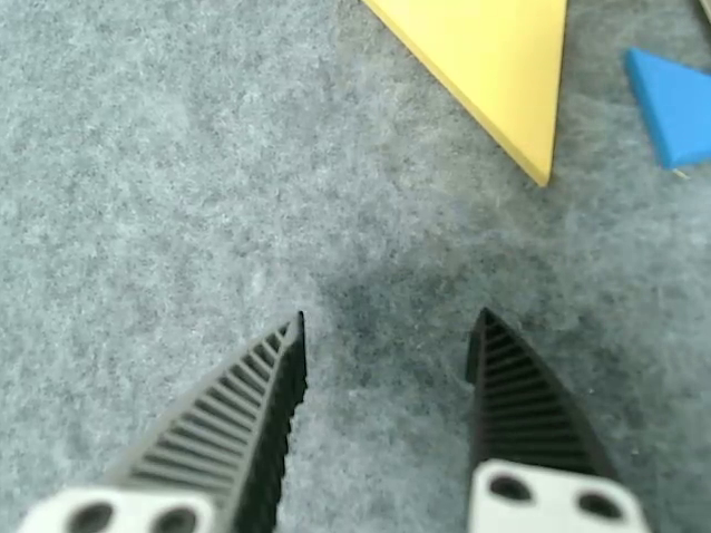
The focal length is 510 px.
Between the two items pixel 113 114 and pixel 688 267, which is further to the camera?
pixel 113 114

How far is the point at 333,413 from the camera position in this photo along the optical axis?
0.445 ft

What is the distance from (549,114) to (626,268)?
4.2 centimetres

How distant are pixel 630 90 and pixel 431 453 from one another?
104 millimetres

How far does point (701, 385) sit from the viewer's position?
119mm

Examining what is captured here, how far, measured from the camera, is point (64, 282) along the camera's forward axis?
0.163 m

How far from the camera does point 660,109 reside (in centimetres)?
12.0

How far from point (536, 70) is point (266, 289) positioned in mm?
92

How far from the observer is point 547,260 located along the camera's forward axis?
5.05 inches

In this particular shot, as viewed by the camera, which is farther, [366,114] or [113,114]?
[113,114]

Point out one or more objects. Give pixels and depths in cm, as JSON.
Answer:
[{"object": "yellow triangle", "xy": [495, 56], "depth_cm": 13.2}]

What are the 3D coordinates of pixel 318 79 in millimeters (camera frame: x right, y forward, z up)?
(-11, 149, 55)

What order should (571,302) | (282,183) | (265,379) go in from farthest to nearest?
1. (282,183)
2. (571,302)
3. (265,379)

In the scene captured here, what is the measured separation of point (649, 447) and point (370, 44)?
127mm

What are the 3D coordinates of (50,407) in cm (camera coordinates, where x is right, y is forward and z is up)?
(-9.5, 15.8, -4.4)

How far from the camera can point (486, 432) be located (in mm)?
92

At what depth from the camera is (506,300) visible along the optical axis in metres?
0.129

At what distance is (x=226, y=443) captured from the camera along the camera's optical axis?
3.33 inches
